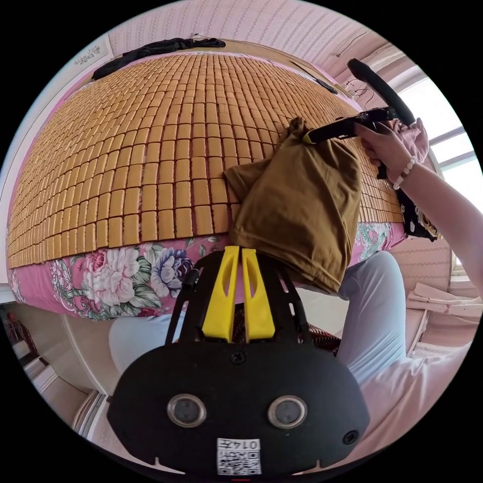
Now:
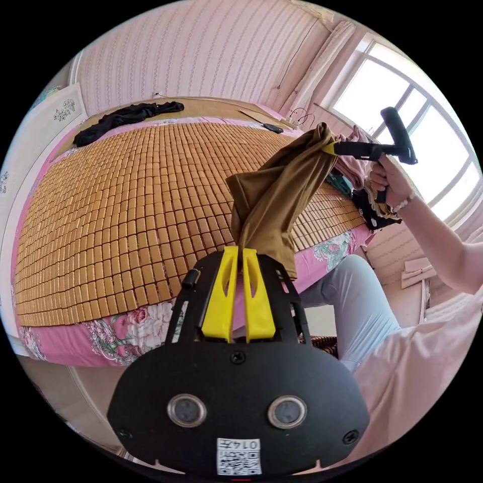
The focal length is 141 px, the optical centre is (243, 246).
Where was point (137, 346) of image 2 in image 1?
[93, 301]
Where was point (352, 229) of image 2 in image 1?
[392, 223]
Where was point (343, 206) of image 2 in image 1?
[388, 193]
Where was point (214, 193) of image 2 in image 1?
[241, 115]
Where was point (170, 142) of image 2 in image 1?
[200, 66]
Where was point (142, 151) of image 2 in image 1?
[162, 71]
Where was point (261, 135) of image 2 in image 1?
[312, 86]
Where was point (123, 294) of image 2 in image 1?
[84, 228]
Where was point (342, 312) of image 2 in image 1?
[360, 314]
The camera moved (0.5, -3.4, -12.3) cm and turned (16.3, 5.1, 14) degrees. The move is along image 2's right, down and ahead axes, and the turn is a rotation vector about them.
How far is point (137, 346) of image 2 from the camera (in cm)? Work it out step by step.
Match in image 1: (93, 301)
Lens distortion: too large to triangulate
Depth ~ 20.0 cm
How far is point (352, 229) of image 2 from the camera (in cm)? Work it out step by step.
Match in image 1: (392, 223)
Lens distortion: too large to triangulate
Depth ~ 58.9 cm
